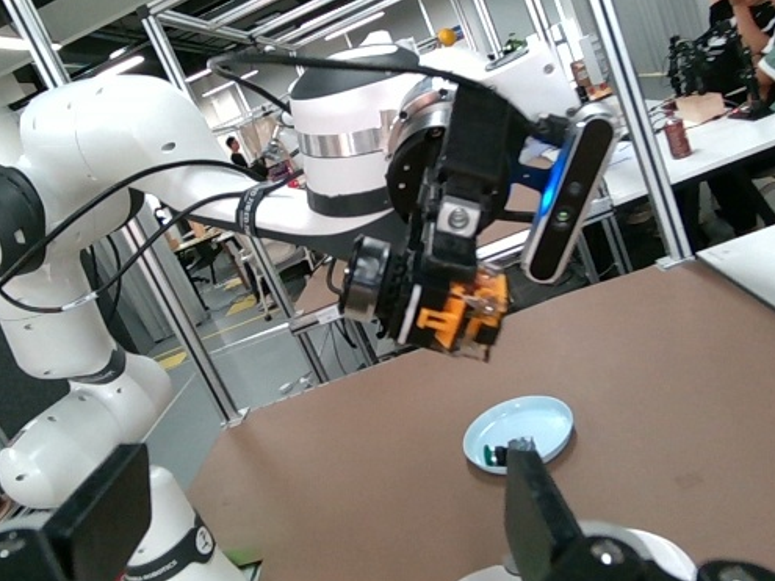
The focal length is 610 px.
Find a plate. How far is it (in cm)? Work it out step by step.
Position in the image: (537, 417)
Endpoints: (463, 449), (571, 418)
Size in pixels = √((571 − 463)² + (449 − 418)²) = 112 px
True size ≈ 18.5 cm
Depth = focal length × true size / size in pixels = 610 × 18.5 / 112 = 100.8 cm
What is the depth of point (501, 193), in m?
0.378
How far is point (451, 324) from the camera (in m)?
0.367
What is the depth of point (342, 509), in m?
1.012
